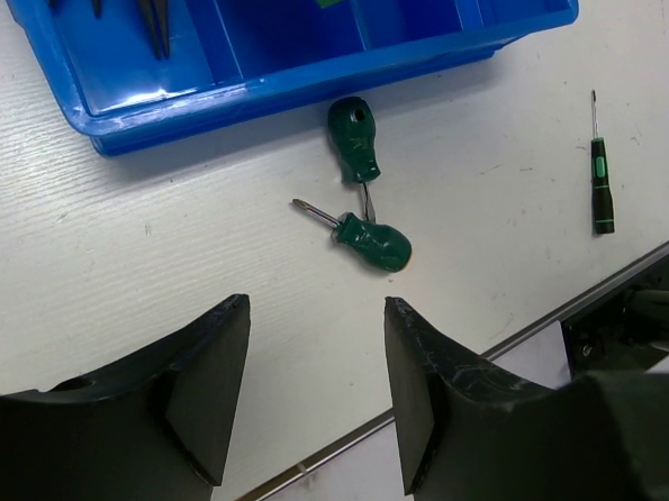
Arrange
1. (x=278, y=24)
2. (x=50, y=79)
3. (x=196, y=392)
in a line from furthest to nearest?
(x=278, y=24) → (x=50, y=79) → (x=196, y=392)

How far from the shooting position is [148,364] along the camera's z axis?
86 mm

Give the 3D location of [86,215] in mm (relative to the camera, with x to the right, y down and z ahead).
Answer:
(-154, -22, 270)

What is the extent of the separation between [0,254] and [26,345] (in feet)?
0.183

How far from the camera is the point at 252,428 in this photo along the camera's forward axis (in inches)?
12.51

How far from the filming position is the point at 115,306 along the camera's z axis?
0.278m

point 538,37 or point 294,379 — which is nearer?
point 294,379

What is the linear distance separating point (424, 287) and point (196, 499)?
30.3 centimetres

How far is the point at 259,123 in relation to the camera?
0.312 metres

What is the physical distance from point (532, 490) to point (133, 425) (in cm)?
5.4

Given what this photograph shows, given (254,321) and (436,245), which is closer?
(254,321)

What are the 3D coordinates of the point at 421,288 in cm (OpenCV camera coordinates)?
(7.3, 3.2, 37.4)

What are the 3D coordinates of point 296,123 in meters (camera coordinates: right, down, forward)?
(-0.028, -0.093, 0.323)

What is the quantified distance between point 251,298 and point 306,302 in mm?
42

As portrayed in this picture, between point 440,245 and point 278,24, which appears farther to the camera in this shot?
point 440,245

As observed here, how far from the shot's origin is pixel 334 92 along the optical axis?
0.320 m

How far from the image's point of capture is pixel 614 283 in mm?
478

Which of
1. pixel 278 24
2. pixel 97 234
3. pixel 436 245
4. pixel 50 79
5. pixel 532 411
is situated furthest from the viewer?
pixel 436 245

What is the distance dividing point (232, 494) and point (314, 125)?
0.277m

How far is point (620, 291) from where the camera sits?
466mm

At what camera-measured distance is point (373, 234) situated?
0.325 metres

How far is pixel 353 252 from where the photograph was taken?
0.347 meters

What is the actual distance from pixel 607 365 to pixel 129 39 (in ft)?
1.722
